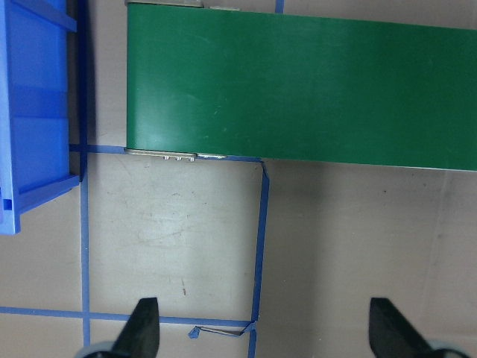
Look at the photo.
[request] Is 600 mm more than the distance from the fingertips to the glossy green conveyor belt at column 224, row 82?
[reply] yep
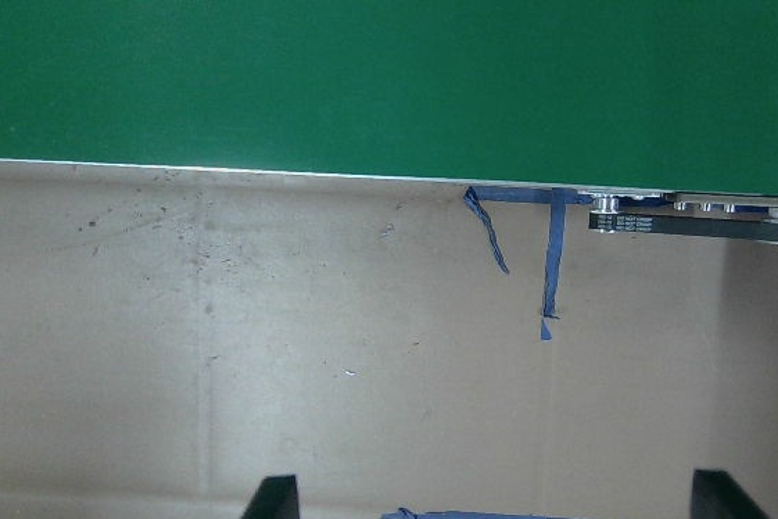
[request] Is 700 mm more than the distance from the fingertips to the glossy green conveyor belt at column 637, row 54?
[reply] yep
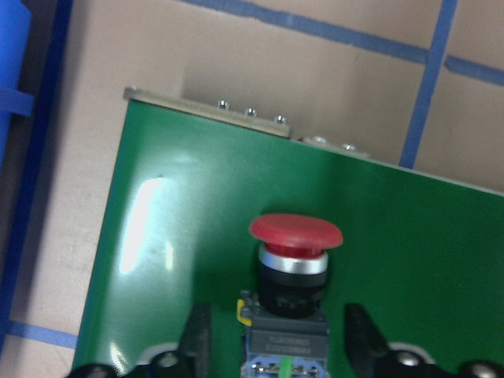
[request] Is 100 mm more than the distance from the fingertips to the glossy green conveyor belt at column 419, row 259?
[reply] yep
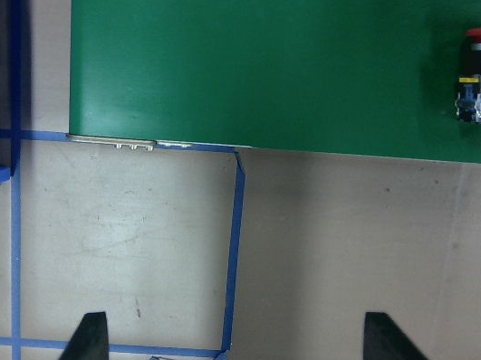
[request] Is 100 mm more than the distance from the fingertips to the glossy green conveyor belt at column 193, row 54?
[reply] nope
